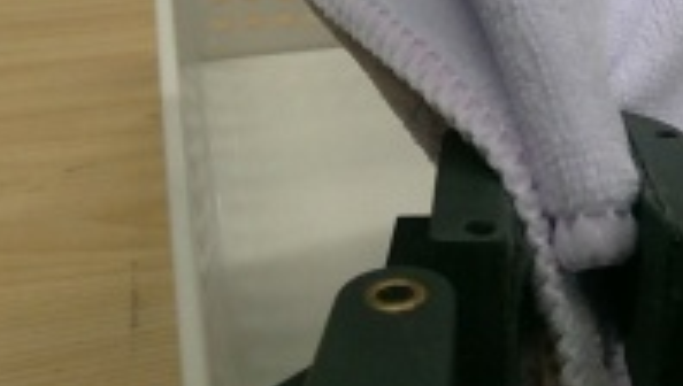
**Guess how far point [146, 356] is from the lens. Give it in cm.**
28.5

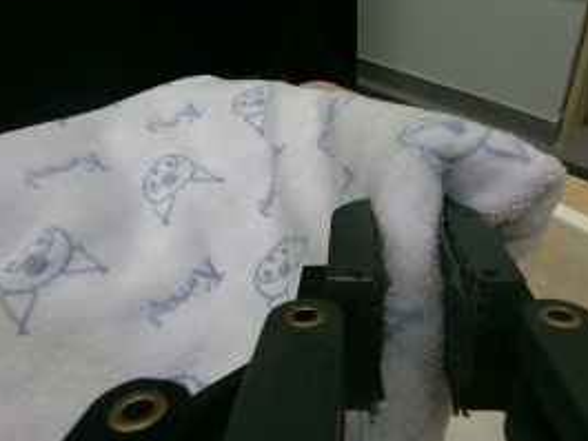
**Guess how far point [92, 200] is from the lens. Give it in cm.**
15.7

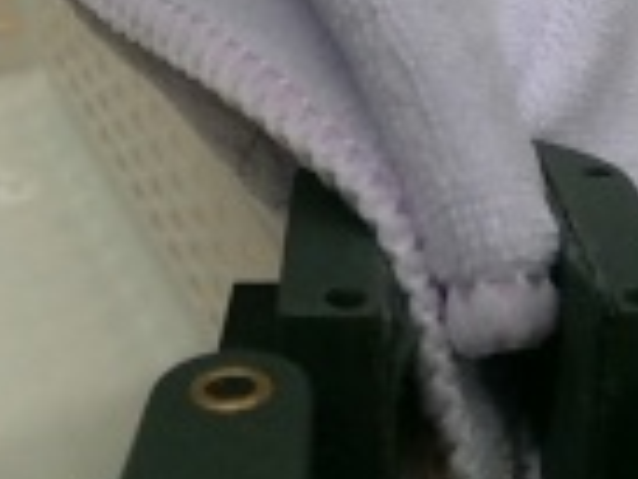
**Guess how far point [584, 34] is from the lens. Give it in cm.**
11.8

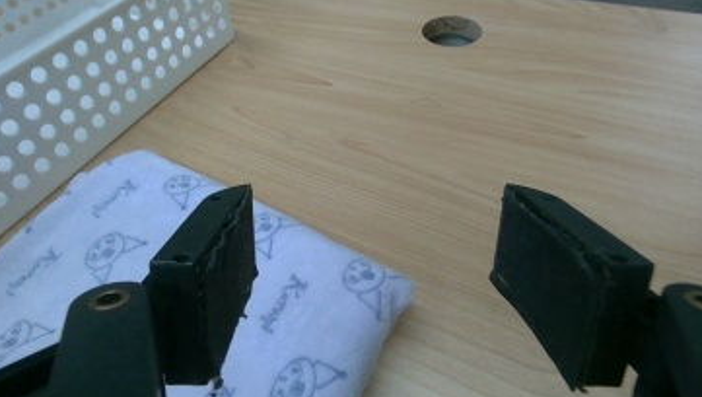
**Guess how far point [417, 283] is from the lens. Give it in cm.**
21.1

